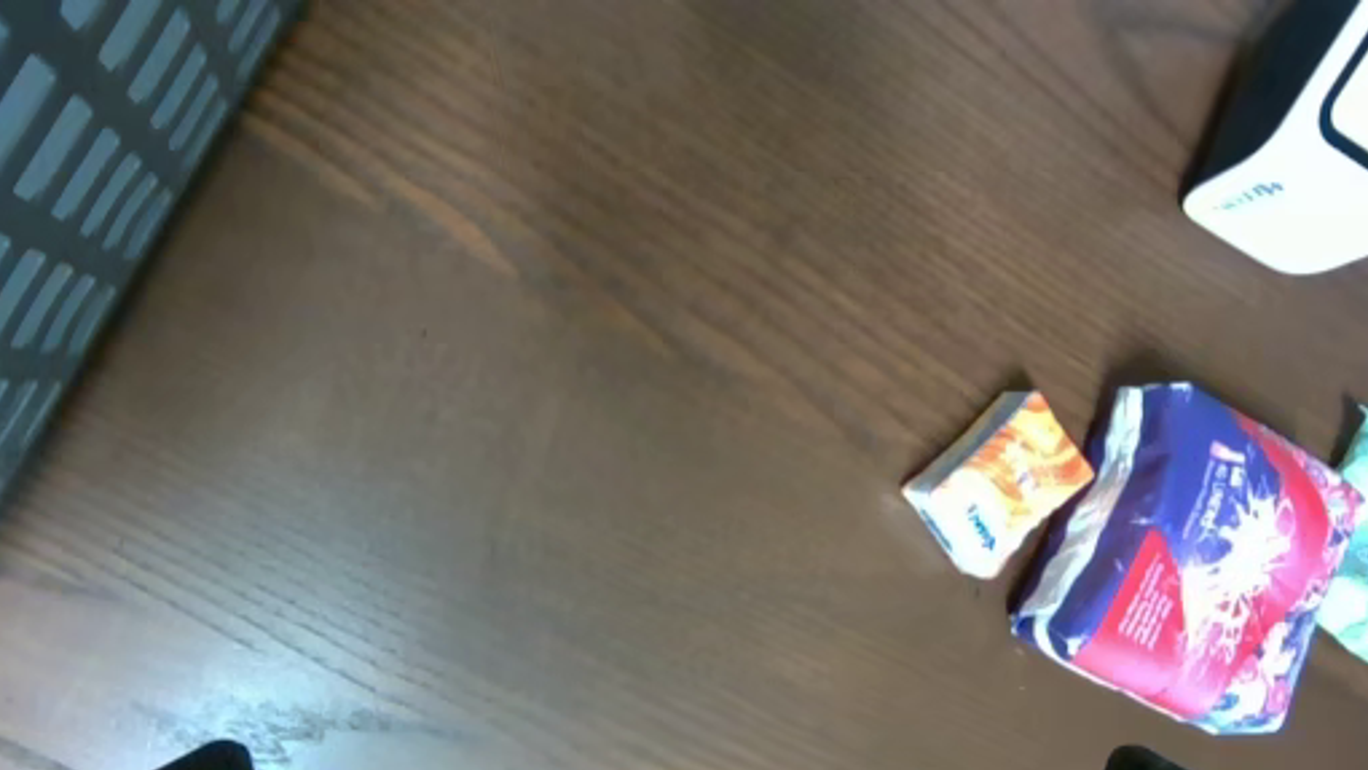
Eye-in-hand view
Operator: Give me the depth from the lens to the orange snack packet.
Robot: 383 mm
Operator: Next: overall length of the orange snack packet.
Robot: 73 mm
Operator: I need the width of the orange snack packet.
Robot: 50 mm
